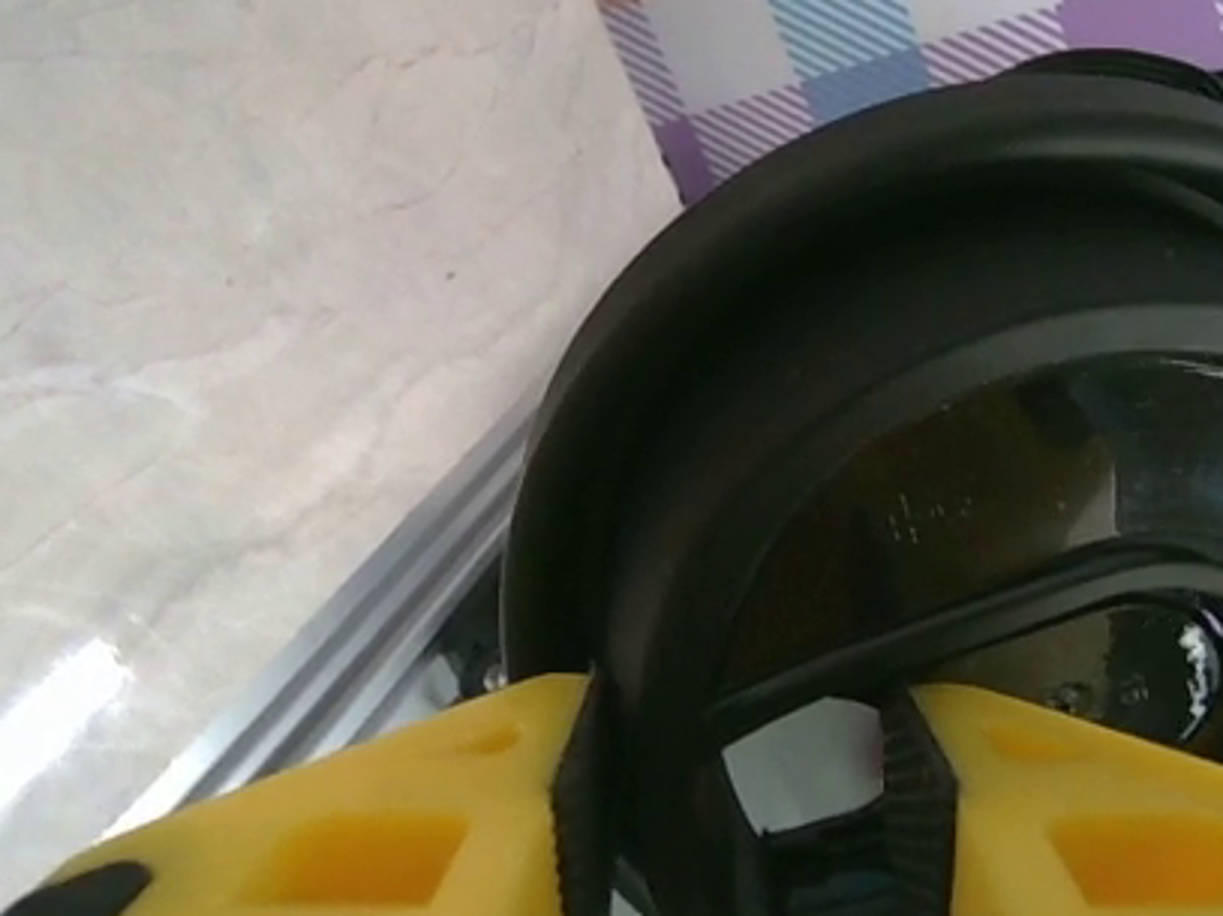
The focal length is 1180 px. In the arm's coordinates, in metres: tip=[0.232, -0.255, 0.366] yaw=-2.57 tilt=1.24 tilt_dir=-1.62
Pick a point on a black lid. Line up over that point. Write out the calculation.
Black lid: pixel (1065, 470)
Where the gripper would land: (756, 738)
Gap right in the image ≈ 0.001 m
Gap up in the image ≈ 0.017 m
Image right, in the arm's axes = (cos(yaw), sin(yaw)) = (cos(-2.57), sin(-2.57)) = (-0.841, -0.541)
Image up, in the arm's axes = (-sin(yaw), cos(yaw)) = (0.541, -0.841)
Move = gap right × image right + gap up × image up = 0.001 × (-0.841, -0.541) + 0.017 × (0.541, -0.841) = (0.008, -0.015) m
Goal = tip + move = (0.232, -0.255) + (0.008, -0.015) = (0.240, -0.270) m
Length of the move = √(0.008² + (-0.015)²) = 0.017 m
Lined up before the move (within 0.02 m)? 0.017 < 0.02, so yes
